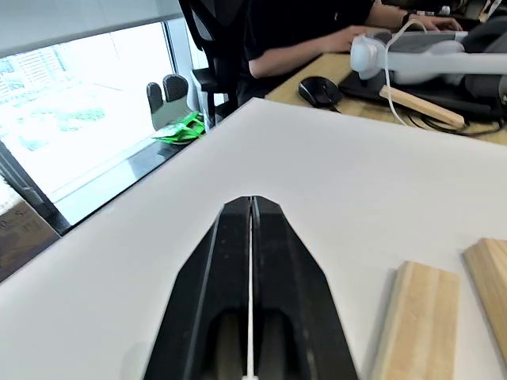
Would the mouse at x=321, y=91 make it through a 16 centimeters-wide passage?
yes
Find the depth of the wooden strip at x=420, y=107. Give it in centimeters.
about 38.6 centimeters
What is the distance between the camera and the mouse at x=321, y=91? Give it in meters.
about 0.449 meters
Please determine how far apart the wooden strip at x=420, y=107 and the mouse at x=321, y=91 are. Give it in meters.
about 0.163 meters
